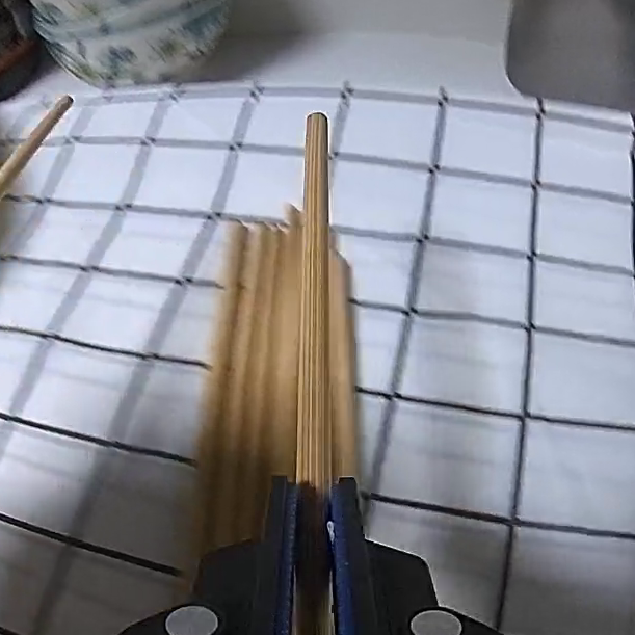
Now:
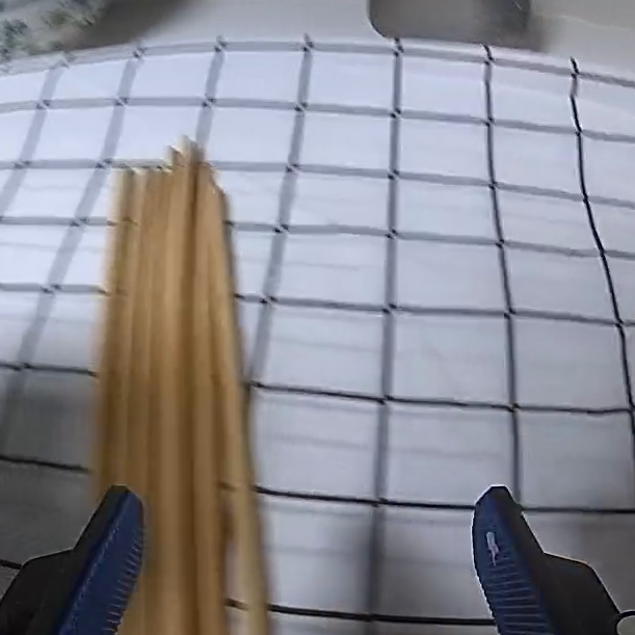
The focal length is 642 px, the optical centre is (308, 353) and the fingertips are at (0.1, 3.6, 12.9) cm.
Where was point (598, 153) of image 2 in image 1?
out of view
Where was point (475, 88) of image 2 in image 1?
[620, 162]
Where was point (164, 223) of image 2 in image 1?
[279, 292]
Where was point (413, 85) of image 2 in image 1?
[555, 154]
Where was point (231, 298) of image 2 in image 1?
[351, 390]
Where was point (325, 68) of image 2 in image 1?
[461, 126]
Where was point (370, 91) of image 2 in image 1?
[509, 158]
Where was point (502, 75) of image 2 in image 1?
out of view
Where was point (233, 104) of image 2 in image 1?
[359, 160]
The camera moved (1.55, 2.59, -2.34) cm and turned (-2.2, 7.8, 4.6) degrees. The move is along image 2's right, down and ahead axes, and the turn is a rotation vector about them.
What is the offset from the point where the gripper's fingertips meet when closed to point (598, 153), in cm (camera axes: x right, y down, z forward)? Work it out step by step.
Same point in image 1: out of view, so can't triangulate
Depth by eye ≈ 28.8 cm
Right of the camera ≈ 14.5 cm
Down from the camera ≈ -10.0 cm
From the fingertips = (right, down, depth) − fingertips = (14.5, -10.0, 28.8) − (0.1, 3.6, 12.9) = (14.4, -13.6, 15.9) cm
Between the fingers? no
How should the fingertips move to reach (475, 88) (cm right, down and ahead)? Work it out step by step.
Same point in image 1: (620, 162)
Lens distortion: large, but it mostly cancels out here
Corrected for the turn = (620, 162) rotated by (2.2, -7.8, -4.6) degrees = (505, 126)
Parallax in y = 126 − 88 = 38 px
Pixels from centre = 126 − 353 = -227 px
Depth = (focal length × move down − pixels from centre × move ahead) ÷ parallax = (642 × 2.59 − (-227) × (-2.34)) ÷ 38 = (1662.78 − 531.18) ÷ 38 = 1131.6 ÷ 38 = 29.8 cm
Right of the camera ≈ 8.4 cm
Down from the camera ≈ -13.4 cm
From the fingertips = (right, down, depth) − fingertips = (8.4, -13.4, 29.8) − (0.1, 3.6, 12.9) = (8.3, -17.0, 16.9) cm
Between the fingers? no
